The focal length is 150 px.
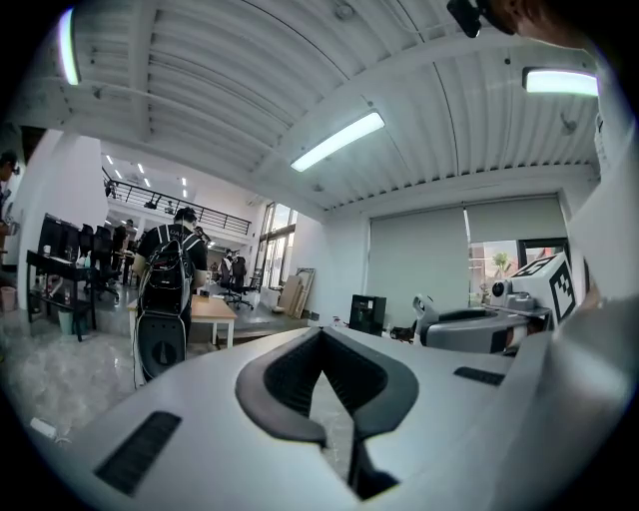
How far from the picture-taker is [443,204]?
2.039 metres

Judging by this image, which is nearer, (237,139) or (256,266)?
(237,139)

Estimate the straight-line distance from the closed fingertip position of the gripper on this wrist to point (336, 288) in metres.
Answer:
3.132

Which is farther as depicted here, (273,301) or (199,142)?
(273,301)

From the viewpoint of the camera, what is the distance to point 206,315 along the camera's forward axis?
114.0 cm

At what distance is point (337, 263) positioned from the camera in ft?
10.695

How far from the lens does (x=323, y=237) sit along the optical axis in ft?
12.183

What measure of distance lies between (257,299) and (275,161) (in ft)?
13.128

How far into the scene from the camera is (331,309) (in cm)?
310.1

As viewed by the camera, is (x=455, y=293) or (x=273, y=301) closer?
(x=455, y=293)

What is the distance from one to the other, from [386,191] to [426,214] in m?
0.840

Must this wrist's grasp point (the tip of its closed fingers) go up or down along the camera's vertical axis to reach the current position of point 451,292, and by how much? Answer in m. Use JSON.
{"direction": "down", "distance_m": 0.538}

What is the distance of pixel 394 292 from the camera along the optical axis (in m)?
2.437

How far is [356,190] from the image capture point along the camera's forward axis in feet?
8.857

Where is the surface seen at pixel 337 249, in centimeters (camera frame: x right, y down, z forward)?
(41.5, -11.9, 334.7)

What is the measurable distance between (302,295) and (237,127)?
3424mm

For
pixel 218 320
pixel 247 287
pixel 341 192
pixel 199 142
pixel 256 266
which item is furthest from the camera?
pixel 256 266

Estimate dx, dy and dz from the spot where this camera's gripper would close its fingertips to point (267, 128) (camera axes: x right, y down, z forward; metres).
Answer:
(-0.646, -1.596, 1.363)

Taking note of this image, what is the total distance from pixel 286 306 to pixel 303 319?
59.5 centimetres

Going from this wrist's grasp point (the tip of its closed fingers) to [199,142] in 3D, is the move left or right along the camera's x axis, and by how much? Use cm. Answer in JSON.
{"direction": "left", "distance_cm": 178.7}

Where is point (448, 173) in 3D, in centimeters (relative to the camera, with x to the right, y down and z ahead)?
(198.7, -125.0, 173.0)

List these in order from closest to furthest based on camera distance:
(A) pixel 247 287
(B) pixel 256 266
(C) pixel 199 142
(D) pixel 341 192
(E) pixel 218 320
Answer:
(E) pixel 218 320, (C) pixel 199 142, (D) pixel 341 192, (A) pixel 247 287, (B) pixel 256 266

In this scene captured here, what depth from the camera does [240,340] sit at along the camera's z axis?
76.20 inches

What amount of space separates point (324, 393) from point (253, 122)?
3.193 m

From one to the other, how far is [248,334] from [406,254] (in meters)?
2.972

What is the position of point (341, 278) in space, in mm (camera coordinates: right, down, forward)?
(473, 518, 3115)

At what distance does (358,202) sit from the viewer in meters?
3.040
